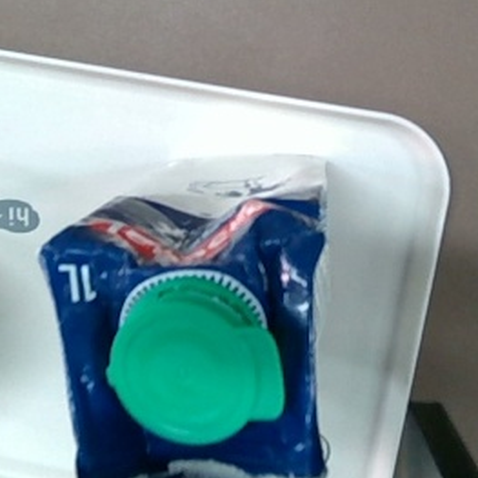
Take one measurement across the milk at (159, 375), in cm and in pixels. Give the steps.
Physical span ≈ 5.1 cm
Edge pixels: (68, 380), (313, 369)
Span in pixels = √((313 - 68)² + (380 - 369)²) = 245 px
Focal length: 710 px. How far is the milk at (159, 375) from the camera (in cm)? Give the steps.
Distance from the camera = focal length · physical span / span in pixels = 710 · 5.1 / 245 = 14.8 cm
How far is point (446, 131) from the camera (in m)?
0.33
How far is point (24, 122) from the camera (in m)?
0.34
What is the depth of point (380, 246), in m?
0.32
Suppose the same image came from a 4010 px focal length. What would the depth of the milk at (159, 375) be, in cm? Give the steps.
Distance from the camera = focal length · physical span / span in pixels = 4010 · 5.1 / 245 = 83.5 cm
